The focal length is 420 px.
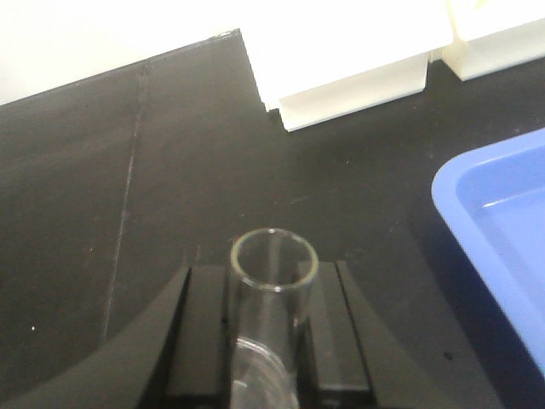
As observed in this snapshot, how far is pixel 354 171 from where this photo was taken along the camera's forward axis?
1.069 feet

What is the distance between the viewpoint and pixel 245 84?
47.2cm

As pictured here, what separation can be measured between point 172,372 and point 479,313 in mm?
205

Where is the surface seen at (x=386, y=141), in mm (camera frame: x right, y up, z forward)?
(103, 38, 340)

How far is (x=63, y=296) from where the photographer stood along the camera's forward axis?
0.32 m

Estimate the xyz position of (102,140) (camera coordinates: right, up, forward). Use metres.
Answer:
(-0.175, 0.054, 0.473)

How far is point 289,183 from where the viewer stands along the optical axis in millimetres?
338

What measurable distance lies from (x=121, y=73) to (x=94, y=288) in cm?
36.3

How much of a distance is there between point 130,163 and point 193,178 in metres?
0.09

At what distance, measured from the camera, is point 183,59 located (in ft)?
1.85

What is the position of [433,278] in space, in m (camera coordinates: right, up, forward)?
(0.103, -0.053, 0.248)

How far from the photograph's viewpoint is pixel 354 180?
1.050ft

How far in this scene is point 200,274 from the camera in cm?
10.4

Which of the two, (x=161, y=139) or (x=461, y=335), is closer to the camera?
(x=461, y=335)

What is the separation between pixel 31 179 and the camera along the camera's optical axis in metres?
0.46

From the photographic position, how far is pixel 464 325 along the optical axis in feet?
0.74

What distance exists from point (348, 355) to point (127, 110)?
47.8 centimetres

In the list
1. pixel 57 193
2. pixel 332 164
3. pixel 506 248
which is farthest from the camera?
pixel 57 193

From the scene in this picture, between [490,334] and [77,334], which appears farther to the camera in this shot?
[77,334]

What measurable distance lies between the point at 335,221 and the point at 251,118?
6.56 inches

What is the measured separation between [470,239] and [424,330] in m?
0.06

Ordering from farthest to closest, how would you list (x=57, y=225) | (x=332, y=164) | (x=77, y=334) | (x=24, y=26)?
(x=24, y=26) → (x=57, y=225) → (x=332, y=164) → (x=77, y=334)

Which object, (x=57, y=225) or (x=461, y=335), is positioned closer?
(x=461, y=335)
